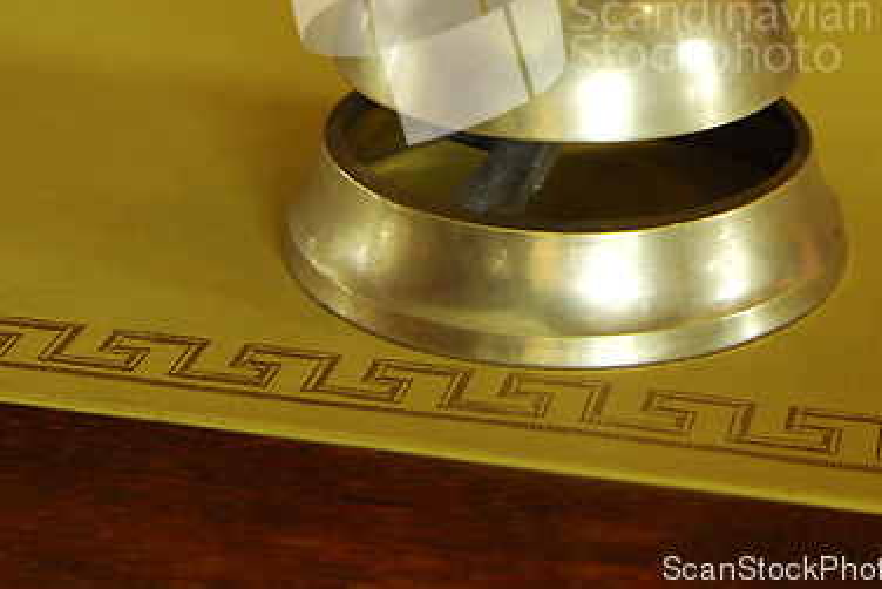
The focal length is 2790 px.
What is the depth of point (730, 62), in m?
0.472
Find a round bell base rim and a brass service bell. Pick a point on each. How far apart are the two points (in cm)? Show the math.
Round bell base rim: at (571, 263), depth: about 46.1 cm
Brass service bell: at (592, 130), depth: about 45.8 cm
Gap across the image: about 2.3 cm
Depth gap = 46.1 - 45.8 = 0.3 cm
Total distance = sqrt(gap across the image^2 + depth gap^2) = sqrt(2.3^2 + 0.3^2) = 2.3 cm
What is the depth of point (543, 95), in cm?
45.8
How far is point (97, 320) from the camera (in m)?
0.474
